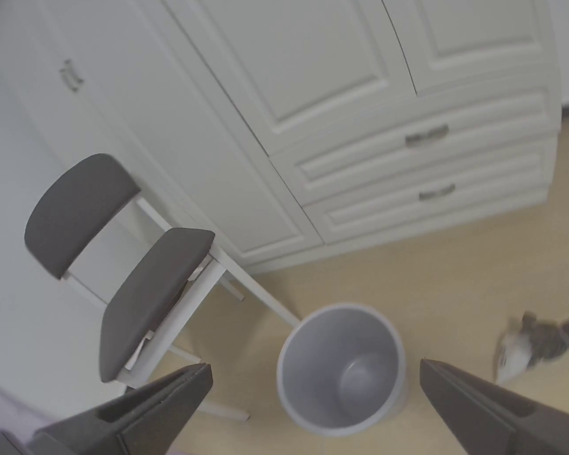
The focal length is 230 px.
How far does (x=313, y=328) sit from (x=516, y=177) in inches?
27.83

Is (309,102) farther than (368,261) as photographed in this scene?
No

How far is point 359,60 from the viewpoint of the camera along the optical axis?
1.358ft

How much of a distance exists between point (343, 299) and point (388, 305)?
14.9 centimetres

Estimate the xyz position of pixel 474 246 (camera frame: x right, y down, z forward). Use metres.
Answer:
(0.561, 0.045, 0.538)

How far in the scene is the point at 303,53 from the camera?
0.431m

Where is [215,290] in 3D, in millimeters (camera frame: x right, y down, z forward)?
(-360, 315, 1130)

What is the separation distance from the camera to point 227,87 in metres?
0.509

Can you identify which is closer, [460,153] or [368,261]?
[460,153]

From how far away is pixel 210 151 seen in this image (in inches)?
25.14

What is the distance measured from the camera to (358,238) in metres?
0.755

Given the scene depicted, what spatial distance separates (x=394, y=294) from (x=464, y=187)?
0.378 meters

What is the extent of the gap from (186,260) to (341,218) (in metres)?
0.475

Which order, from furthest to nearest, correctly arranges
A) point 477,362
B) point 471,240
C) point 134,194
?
point 134,194 → point 471,240 → point 477,362

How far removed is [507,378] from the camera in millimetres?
263

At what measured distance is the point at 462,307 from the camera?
446 millimetres

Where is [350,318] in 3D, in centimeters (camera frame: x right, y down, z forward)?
(12.5, 17.3, 40.3)

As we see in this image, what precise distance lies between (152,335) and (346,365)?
1.498 ft

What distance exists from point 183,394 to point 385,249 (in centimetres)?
77.0

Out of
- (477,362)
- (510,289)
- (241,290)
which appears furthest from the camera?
(241,290)

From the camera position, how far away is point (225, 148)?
624 millimetres

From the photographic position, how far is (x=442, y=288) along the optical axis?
51.5 cm
